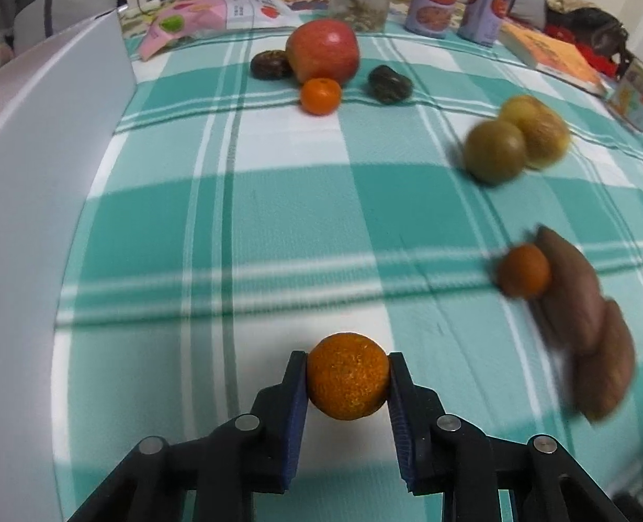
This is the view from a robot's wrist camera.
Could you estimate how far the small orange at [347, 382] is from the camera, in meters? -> 0.099
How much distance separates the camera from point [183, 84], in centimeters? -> 26.6
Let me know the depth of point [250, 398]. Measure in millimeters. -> 135
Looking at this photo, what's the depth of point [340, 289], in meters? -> 0.163
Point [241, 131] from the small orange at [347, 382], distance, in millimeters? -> 198
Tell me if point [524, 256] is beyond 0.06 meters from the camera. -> yes
